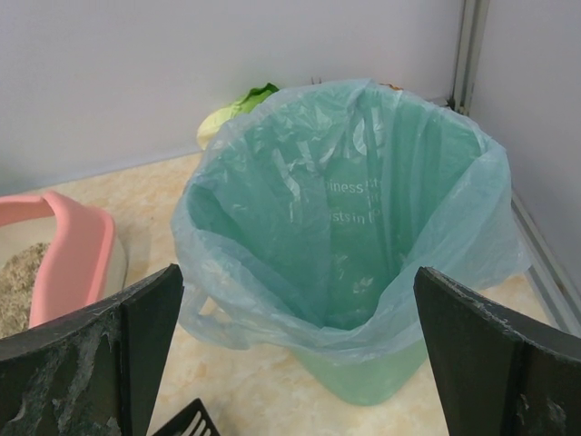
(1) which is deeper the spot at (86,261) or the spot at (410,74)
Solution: spot at (410,74)
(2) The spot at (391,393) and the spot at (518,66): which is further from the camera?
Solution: spot at (518,66)
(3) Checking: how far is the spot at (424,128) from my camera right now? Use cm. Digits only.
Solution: 33.0
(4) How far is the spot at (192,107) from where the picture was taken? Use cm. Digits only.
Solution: 72.2
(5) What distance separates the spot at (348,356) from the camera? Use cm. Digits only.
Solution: 23.0
